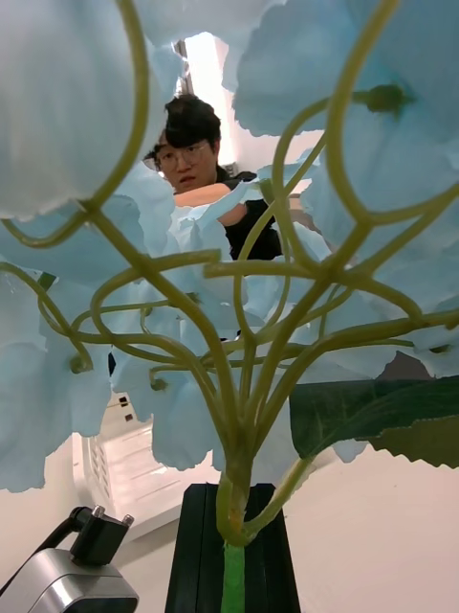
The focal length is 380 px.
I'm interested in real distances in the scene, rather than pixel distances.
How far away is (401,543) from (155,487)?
0.355 metres

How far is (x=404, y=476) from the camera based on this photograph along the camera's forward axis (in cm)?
54.0

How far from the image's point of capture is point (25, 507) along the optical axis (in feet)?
2.024

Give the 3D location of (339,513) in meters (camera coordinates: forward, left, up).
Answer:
(0.505, -0.156, -0.279)

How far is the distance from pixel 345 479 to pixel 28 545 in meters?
0.479

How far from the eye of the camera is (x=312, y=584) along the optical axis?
43.0cm

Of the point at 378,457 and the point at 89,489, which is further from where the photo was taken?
the point at 378,457

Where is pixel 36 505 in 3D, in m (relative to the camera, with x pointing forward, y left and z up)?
(0.617, 0.311, -0.328)

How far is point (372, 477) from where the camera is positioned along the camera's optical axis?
1.797 feet

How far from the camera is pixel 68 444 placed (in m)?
0.747

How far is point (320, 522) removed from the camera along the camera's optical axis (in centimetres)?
49.8

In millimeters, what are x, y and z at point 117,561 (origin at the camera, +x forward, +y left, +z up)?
(497, 144, -340)

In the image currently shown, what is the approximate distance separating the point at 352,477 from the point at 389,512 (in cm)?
7.2

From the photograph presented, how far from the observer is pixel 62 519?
580mm

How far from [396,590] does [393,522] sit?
0.084 metres

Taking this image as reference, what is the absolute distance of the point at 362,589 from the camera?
0.416 metres

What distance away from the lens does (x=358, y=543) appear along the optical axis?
1.523ft

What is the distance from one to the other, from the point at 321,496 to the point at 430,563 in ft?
0.482

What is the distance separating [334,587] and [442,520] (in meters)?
0.166

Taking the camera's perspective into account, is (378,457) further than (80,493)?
Yes
